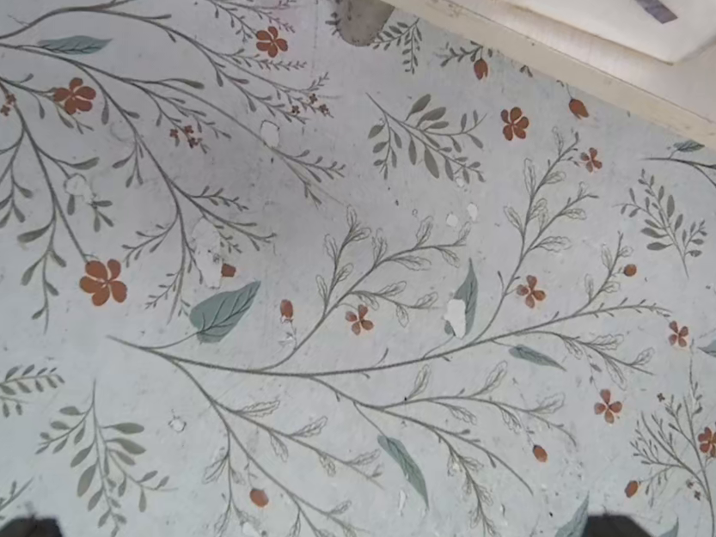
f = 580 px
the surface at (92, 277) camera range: 0.229 metres
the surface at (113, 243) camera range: 0.232 metres
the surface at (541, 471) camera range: 0.272 metres
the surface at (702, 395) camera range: 0.298 metres
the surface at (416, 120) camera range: 0.275 metres
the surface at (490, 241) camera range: 0.277 metres
